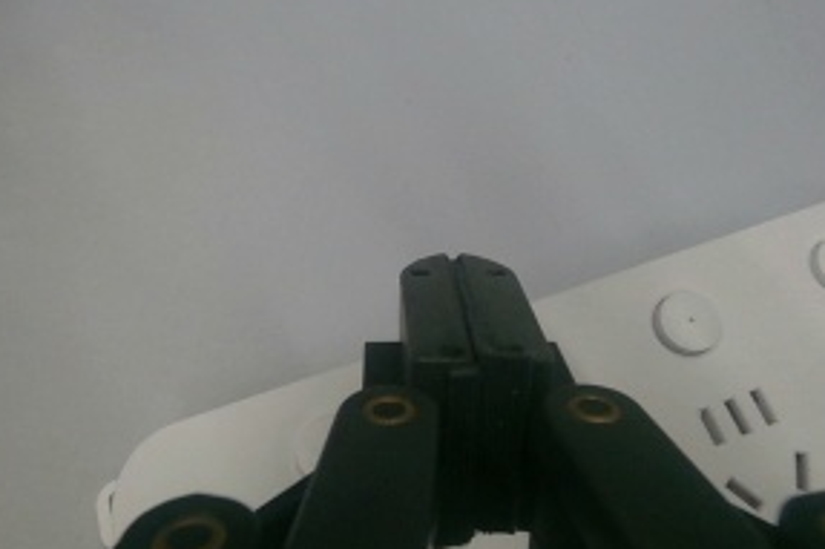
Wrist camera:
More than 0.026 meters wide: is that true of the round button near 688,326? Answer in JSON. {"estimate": false}
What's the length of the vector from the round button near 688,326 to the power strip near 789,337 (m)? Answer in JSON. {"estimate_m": 0.023}
